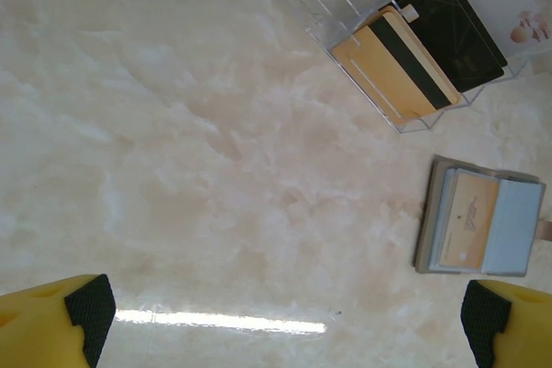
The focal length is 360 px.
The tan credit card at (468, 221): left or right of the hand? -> right
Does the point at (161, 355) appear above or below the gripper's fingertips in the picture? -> below
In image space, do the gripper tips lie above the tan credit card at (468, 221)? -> no
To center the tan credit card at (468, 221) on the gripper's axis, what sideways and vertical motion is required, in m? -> 0.171 right, 0.123 down
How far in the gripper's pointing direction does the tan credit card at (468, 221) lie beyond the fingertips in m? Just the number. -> 0.210
